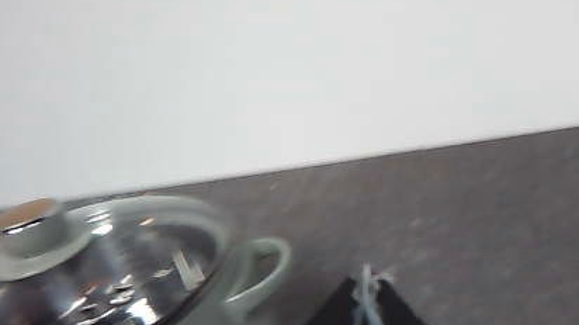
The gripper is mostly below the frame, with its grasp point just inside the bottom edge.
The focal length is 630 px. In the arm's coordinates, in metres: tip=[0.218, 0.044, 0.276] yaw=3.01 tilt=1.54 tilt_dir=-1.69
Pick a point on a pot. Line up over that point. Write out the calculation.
Pot: at (114, 304)
Going straight down, the gripper lands: below the image
Gap right in the image ~ -0.248 m
Gap up in the image ~ 0.325 m
Image right, in the arm's axes = (cos(yaw), sin(yaw)) = (cos(3.01), sin(3.01)) = (-0.991, 0.131)
Image up, in the arm's axes = (-sin(yaw), cos(yaw)) = (-0.131, -0.991)
Move = gap right * image right + gap up * image up = -0.248 * (-0.991, 0.131) + 0.325 * (-0.131, -0.991) = (0.203, -0.355) m
New position = tip + move = (0.218, 0.044) + (0.203, -0.355) = (0.421, -0.311) m
Length of the move = sqrt(0.203**2 + (-0.355)**2) = 0.409 m
Lined up to begin with (within 0.02 m)? 0.409 >= 0.02, so no
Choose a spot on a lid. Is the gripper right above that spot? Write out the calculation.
Lid: at (70, 290)
Going straight down, the gripper lands: below the image
Gap right in the image ~ -0.272 m
Gap up in the image ~ 0.318 m
Image right, in the arm's axes = (cos(yaw), sin(yaw)) = (cos(3.01), sin(3.01)) = (-0.991, 0.131)
Image up, in the arm's axes = (-sin(yaw), cos(yaw)) = (-0.131, -0.991)
Move = gap right * image right + gap up * image up = -0.272 * (-0.991, 0.131) + 0.318 * (-0.131, -0.991) = (0.228, -0.351) m
New position = tip + move = (0.218, 0.044) + (0.228, -0.351) = (0.446, -0.307) m
Length of the move = sqrt(0.228**2 + (-0.351)**2) = 0.419 m
Lined up (within 0.02 m)? 0.419 >= 0.02, so no
